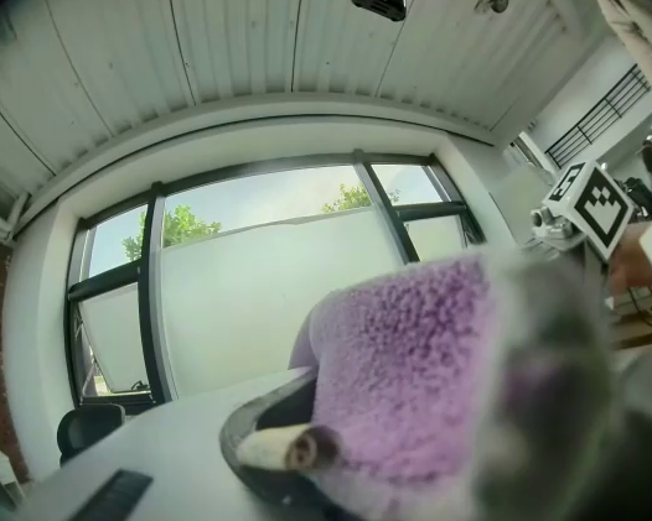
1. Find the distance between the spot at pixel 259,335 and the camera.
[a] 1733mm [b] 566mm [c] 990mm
c
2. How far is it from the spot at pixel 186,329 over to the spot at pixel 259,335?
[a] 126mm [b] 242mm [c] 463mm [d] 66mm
c
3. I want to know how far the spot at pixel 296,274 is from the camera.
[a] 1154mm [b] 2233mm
a
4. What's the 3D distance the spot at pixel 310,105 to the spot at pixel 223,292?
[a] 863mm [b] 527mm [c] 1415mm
c
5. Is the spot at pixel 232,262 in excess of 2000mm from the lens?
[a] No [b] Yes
a
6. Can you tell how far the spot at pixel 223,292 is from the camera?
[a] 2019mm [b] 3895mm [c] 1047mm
c
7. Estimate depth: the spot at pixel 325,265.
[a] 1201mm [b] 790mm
a
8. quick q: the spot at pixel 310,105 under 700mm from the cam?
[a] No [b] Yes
a
